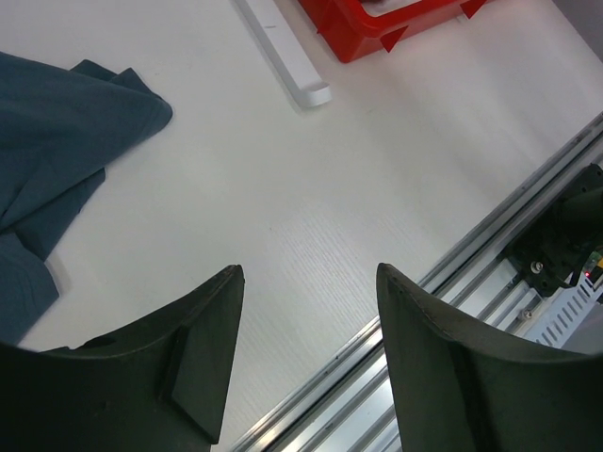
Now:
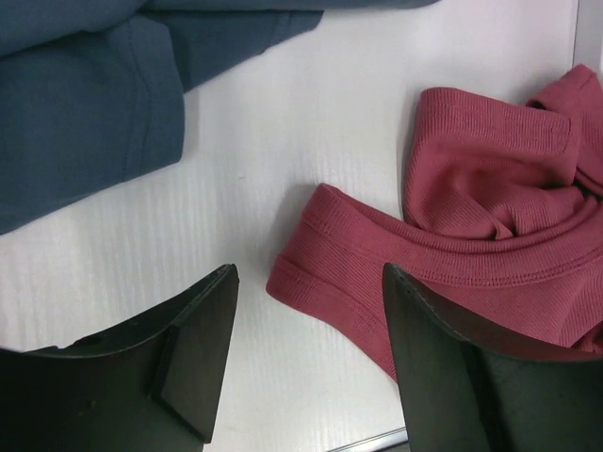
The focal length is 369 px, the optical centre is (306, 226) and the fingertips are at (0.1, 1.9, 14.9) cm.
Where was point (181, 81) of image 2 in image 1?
[37, 256]
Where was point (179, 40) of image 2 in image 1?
[27, 234]
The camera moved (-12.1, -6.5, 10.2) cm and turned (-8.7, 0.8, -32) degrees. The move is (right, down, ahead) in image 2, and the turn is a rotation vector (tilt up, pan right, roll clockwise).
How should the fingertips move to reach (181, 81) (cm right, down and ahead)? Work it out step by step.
In image 1: (37, 256)
Lens distortion: small
Corrected for the turn = (37, 256) rotated by (8.7, -0.8, 32) degrees = (63, 48)
Parallax in x = 63 − 181 = -118 px
Pixels from centre = 63 − 306 = -243 px
Depth = (focal length × move right − pixels from centre × move ahead) / parallax = (369 × (-12.1) − (-243) × 10.2) / (-118) = (-4464.9 − (-2478.6)) / (-118) = -1986.3 / (-118) = 16.8 cm
Right of the camera = (x − centre x) × depth / focal length = (181 − 306) × 16.8 / 369 = -5.7 cm
Down from the camera = (y − centre y) × depth / focal length = (81 − 226) × 16.8 / 369 = -6.6 cm
Offset = (right, down, depth) − fingertips = (-5.7, -6.6, 16.8) − (0.1, 1.9, 14.9) = (-5.8, -8.5, 1.9) cm
If I closed now, would that point be between the fingertips? no
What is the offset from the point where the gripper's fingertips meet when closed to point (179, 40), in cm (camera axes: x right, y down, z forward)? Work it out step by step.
In image 1: (27, 234)
Lens distortion: small
Corrected for the turn = (27, 234) rotated by (8.7, -0.8, 32) degrees = (63, 21)
Parallax in x = 63 − 179 = -116 px
Pixels from centre = 63 − 306 = -243 px
Depth = (focal length × move right − pixels from centre × move ahead) / parallax = (369 × (-12.1) − (-243) × 10.2) / (-116) = (-4464.9 − (-2478.6)) / (-116) = -1986.3 / (-116) = 17.1 cm
Right of the camera = (x − centre x) × depth / focal length = (179 − 306) × 17.1 / 369 = -5.9 cm
Down from the camera = (y − centre y) × depth / focal length = (40 − 226) × 17.1 / 369 = -8.6 cm
Offset = (right, down, depth) − fingertips = (-5.9, -8.6, 17.1) − (0.1, 1.9, 14.9) = (-6.0, -10.5, 2.2) cm
If I closed now, would that point be between the fingertips? no
